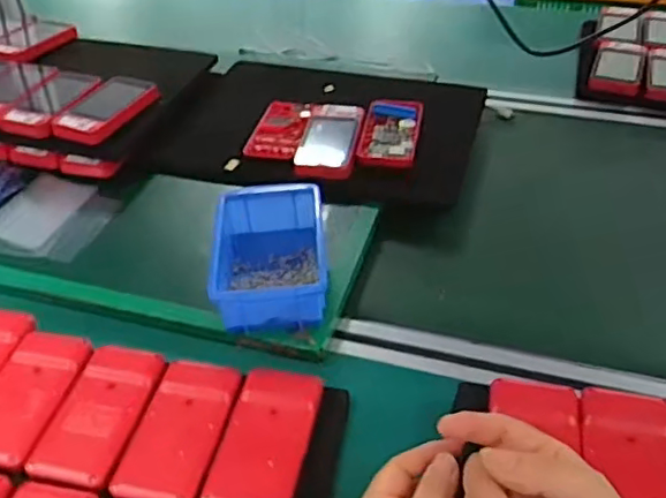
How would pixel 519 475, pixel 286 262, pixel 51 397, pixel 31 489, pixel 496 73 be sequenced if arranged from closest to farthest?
pixel 519 475, pixel 31 489, pixel 51 397, pixel 286 262, pixel 496 73

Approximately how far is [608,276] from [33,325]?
0.533 metres

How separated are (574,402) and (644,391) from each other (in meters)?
0.105

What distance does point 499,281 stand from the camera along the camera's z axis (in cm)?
76.4

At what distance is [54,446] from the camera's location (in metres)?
0.525

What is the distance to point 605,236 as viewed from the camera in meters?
0.633

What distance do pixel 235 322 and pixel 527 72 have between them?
0.839 metres

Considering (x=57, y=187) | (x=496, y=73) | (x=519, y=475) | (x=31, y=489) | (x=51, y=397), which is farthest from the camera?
(x=496, y=73)

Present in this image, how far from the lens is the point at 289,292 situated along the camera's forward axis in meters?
0.581

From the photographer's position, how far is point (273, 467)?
1.641ft

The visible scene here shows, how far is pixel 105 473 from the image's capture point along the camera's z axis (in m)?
0.507

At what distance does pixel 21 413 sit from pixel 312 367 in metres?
0.232

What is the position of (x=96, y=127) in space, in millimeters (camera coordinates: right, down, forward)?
(-262, -135, 770)

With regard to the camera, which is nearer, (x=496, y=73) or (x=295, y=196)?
(x=295, y=196)

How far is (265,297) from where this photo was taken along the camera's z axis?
58.3 cm

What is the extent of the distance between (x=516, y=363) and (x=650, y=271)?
44.0 centimetres

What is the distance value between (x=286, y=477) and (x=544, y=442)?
193mm

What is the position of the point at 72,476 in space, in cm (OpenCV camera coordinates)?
(-18.8, 16.4, 50.4)

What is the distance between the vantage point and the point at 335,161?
77.3 centimetres

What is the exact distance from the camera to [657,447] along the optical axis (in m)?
0.455

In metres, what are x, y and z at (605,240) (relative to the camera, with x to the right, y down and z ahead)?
(0.253, -0.008, 0.634)

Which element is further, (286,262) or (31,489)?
(286,262)

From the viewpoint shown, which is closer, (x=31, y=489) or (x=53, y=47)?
(x=31, y=489)
